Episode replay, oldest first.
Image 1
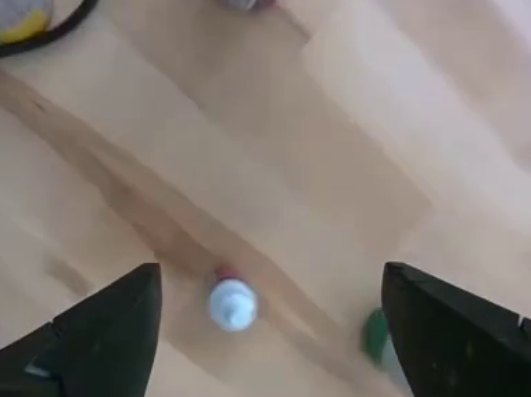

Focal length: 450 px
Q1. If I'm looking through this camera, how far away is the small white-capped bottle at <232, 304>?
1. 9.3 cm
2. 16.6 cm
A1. 2

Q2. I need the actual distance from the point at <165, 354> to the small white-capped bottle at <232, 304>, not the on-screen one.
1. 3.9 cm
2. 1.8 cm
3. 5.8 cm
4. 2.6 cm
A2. 3

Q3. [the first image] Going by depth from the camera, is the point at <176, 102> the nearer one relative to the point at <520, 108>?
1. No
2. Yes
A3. 2

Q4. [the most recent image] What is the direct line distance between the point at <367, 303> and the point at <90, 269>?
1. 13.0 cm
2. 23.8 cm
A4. 1

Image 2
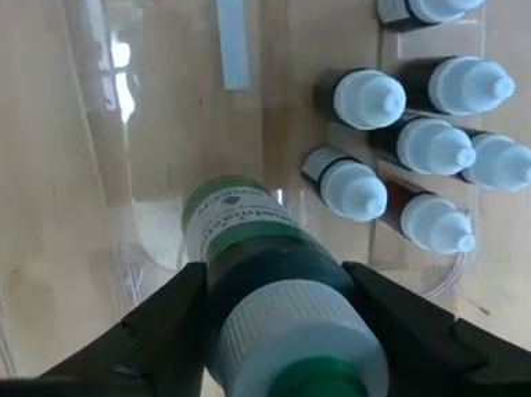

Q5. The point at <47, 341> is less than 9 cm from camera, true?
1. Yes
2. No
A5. 2

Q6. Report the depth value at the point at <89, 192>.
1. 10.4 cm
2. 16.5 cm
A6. 2

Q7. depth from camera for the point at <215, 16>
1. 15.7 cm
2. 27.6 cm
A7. 1

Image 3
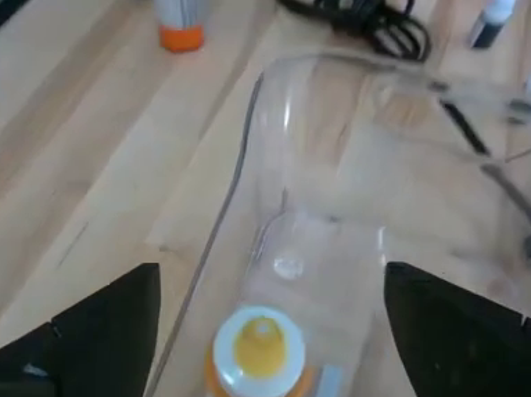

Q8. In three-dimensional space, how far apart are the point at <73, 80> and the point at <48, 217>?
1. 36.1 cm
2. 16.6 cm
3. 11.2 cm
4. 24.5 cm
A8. 3

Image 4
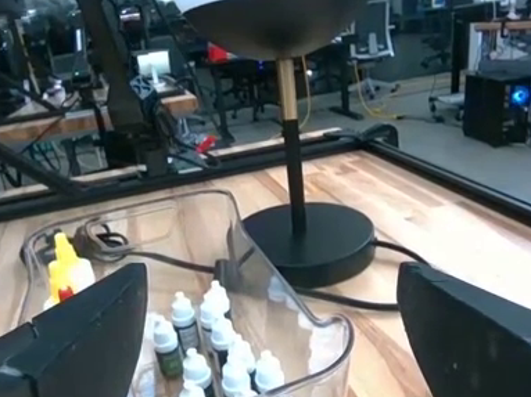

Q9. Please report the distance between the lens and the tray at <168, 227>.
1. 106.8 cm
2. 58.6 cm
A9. 2

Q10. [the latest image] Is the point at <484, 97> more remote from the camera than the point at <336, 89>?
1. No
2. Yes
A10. 1

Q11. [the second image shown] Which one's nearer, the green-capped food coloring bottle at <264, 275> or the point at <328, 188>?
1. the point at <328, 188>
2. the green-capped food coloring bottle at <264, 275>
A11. 2

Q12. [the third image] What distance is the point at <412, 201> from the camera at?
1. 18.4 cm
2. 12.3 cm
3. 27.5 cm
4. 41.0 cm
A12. 3

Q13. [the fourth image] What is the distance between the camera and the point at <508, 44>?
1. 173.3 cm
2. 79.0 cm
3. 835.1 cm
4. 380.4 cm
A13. 4

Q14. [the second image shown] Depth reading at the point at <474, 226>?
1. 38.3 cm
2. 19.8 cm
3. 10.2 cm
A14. 2

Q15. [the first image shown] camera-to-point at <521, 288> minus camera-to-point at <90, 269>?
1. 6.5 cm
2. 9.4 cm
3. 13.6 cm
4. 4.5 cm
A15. 4

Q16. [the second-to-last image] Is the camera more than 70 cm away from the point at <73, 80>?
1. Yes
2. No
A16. 2

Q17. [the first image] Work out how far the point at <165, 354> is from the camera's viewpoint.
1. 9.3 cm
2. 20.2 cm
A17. 2

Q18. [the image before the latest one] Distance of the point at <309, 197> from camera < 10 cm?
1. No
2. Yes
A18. 1

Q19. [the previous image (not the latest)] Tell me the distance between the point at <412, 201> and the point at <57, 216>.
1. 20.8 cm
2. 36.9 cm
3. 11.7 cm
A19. 1

